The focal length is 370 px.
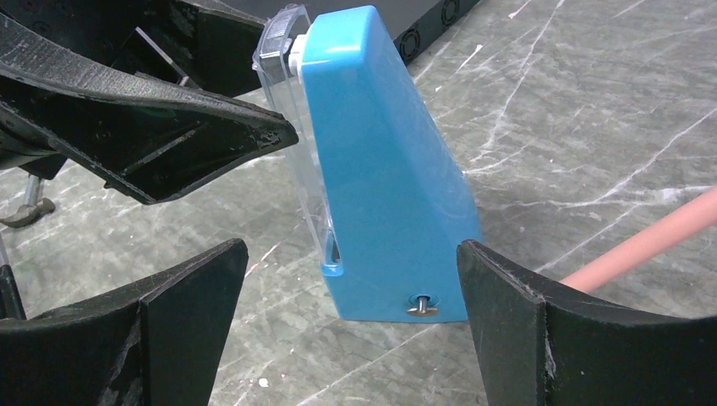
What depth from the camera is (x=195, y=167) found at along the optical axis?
0.171 m

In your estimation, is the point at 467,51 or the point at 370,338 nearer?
the point at 370,338

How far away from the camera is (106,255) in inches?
15.00

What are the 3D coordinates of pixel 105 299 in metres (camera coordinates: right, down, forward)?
(-0.061, 0.023, 0.086)

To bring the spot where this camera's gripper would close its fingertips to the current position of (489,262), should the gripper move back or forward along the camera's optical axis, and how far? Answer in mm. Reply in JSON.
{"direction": "back", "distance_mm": 36}

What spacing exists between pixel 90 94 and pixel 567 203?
306mm

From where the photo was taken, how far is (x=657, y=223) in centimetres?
18.1

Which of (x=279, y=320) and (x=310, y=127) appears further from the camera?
(x=279, y=320)

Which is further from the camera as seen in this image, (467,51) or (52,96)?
(467,51)

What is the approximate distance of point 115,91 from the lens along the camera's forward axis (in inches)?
5.21

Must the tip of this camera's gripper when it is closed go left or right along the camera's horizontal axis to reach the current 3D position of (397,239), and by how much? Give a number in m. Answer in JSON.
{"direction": "right", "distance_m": 0.023}

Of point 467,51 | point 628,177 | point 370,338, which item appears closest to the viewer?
point 370,338

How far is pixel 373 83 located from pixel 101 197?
1.467 ft

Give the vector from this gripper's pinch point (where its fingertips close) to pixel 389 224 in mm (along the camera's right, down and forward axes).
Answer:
(18, -7, 37)

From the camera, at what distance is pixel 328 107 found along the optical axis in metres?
0.141

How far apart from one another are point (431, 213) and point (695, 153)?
0.843ft

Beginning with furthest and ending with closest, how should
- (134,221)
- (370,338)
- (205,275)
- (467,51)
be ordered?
(467,51) > (134,221) > (370,338) > (205,275)

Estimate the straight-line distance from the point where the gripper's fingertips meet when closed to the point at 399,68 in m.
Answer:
0.078

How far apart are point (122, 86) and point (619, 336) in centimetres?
16.3

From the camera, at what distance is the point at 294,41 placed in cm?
13.8

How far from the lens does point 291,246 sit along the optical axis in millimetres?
330

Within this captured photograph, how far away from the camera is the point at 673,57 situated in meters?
0.351

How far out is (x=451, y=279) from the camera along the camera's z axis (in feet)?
0.702

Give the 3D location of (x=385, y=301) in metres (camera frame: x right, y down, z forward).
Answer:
(0.013, 0.066, 0.241)

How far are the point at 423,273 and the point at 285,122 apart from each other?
0.386 ft

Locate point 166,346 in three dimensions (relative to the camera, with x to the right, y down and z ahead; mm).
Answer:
(-50, 36, 91)
